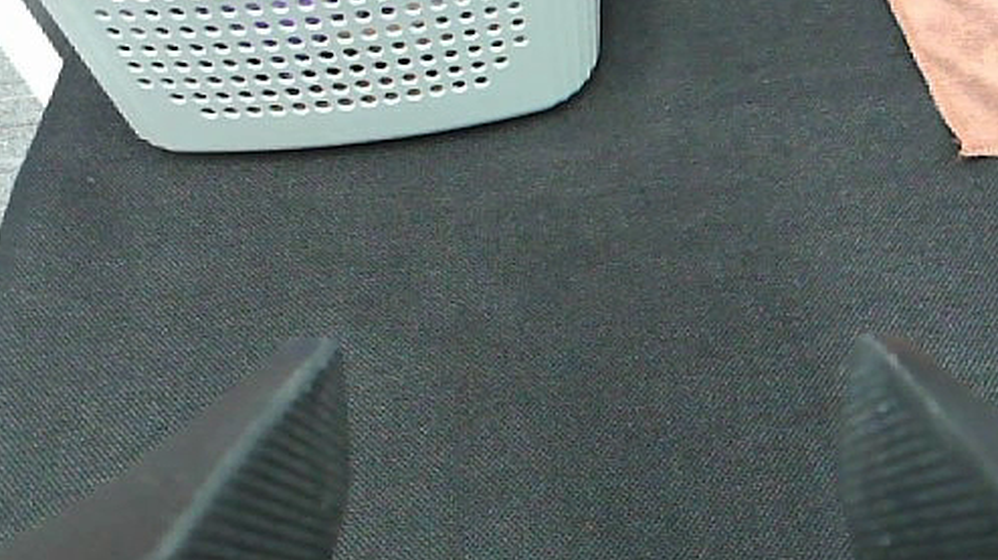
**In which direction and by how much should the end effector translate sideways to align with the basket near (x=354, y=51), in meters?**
left by 0.098 metres

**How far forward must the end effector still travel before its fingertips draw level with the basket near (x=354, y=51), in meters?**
about 0.315 metres

